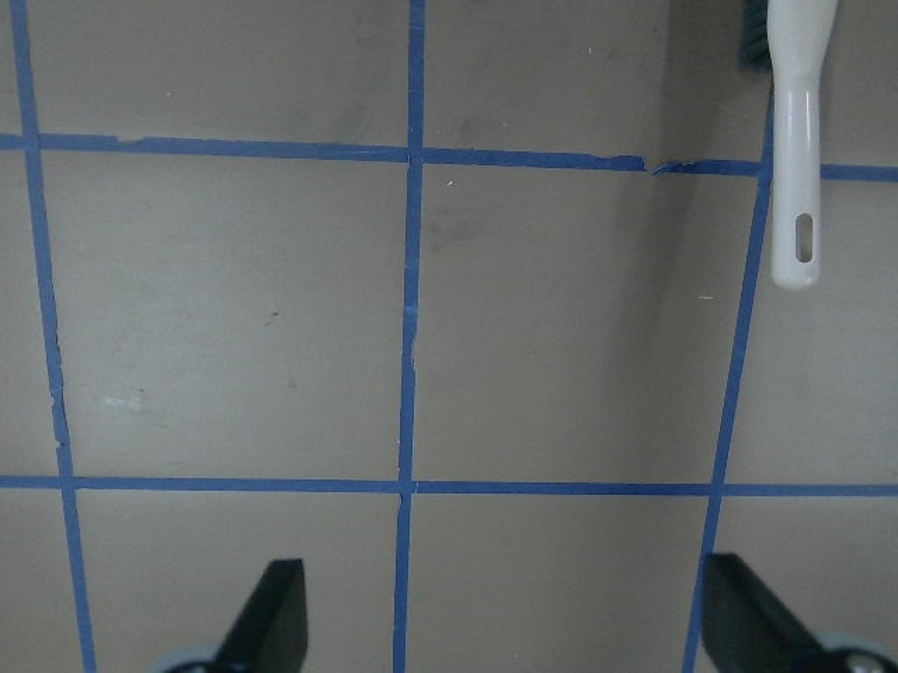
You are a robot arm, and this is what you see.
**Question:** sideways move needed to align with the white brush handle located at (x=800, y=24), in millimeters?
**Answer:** right: 184 millimeters

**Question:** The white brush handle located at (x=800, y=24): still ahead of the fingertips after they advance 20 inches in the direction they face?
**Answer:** no

